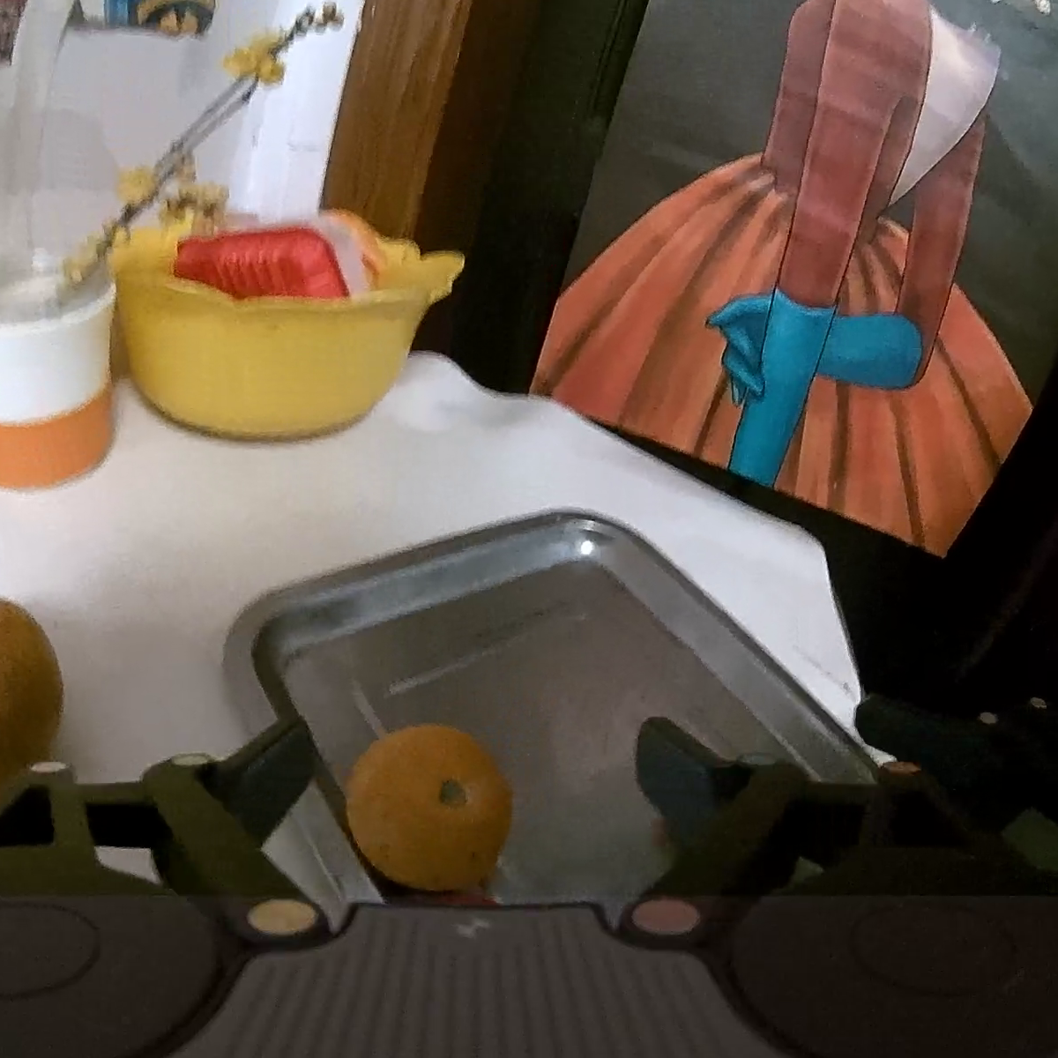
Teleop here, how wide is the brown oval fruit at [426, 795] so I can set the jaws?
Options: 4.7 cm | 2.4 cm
4.7 cm
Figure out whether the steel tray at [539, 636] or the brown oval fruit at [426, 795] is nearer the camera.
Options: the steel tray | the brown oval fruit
the brown oval fruit
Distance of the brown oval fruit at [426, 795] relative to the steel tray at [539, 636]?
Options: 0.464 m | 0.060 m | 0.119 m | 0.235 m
0.119 m
